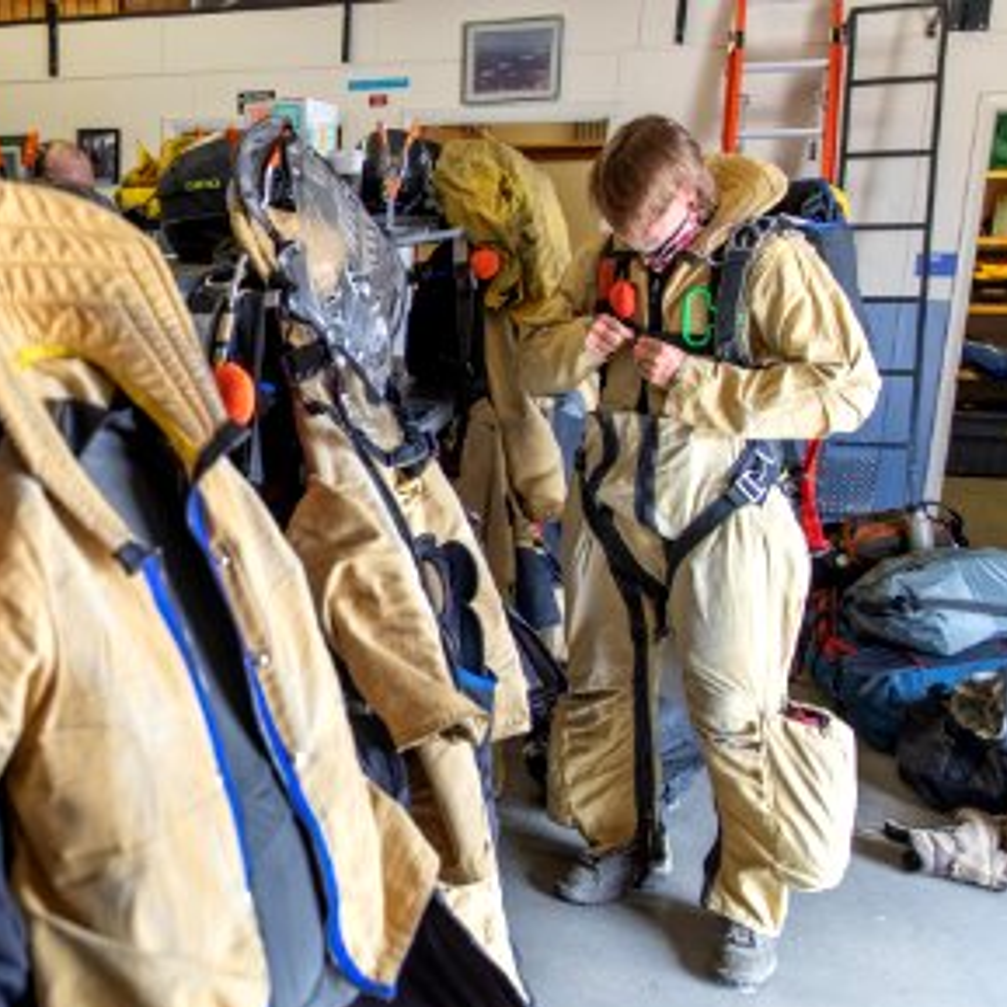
(1) Checking: how far is the man in tan jumpsuit from my camera right now? Use m. Reply in plain English.
Solution: It's 3.19 m away.
(2) Judging from the image, how far is the surface at column 743, row 723 from the gray backpack at column 956, row 601? Use m. Reply in plain English.
Solution: Looks like 1.23 m.
(3) what is distance between the shoe on floor at column 604, row 876 and the man in tan jumpsuit at column 670, row 486
Use m. Reply in plain English.
Solution: The distance is about 0.88 m.
